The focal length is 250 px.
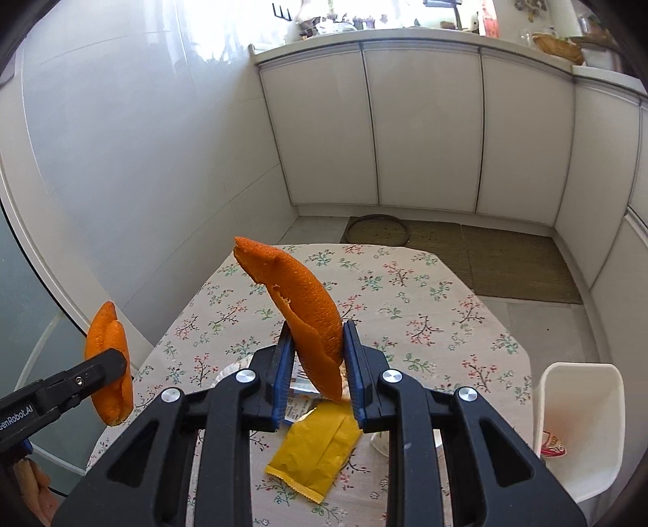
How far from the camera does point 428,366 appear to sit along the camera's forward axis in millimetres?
288

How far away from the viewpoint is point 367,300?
0.38 metres

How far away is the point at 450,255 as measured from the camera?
803mm

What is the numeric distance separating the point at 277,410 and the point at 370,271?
1.222 ft

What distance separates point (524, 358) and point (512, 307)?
440 millimetres

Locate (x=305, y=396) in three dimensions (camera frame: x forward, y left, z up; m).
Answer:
(0.270, 0.016, -0.153)

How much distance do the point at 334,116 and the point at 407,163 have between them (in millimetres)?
313

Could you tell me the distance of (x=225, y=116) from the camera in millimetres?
643

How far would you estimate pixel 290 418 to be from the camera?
255mm

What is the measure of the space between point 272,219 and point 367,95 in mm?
604

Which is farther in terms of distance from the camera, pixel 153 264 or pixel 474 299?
pixel 153 264

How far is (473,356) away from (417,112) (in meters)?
0.76

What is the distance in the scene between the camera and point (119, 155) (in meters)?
0.36

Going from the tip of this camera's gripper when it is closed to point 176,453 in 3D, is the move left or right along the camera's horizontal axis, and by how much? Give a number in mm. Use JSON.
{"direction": "left", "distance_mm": 41}

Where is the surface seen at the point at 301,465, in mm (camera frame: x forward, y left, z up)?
(208, 20, -213)

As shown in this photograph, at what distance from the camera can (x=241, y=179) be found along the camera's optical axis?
2.539ft

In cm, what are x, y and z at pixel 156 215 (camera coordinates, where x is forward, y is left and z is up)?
(49.9, 39.1, 12.7)

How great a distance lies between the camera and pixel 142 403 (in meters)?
0.29

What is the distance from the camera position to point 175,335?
394 mm

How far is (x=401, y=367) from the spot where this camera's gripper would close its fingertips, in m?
0.22

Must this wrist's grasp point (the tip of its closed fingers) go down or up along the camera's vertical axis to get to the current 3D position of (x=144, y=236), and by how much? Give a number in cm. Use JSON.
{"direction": "up", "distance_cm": 11.0}

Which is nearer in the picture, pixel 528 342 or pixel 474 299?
pixel 474 299

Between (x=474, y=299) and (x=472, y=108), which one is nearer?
(x=474, y=299)

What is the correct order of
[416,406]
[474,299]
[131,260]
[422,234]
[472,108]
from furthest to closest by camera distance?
[422,234] > [472,108] > [131,260] > [474,299] > [416,406]

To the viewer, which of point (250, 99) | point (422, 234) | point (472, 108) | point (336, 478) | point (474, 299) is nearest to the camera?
point (336, 478)

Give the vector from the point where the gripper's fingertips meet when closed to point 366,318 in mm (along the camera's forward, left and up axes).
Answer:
(232, -69, -37)

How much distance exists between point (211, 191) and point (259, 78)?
52.0cm
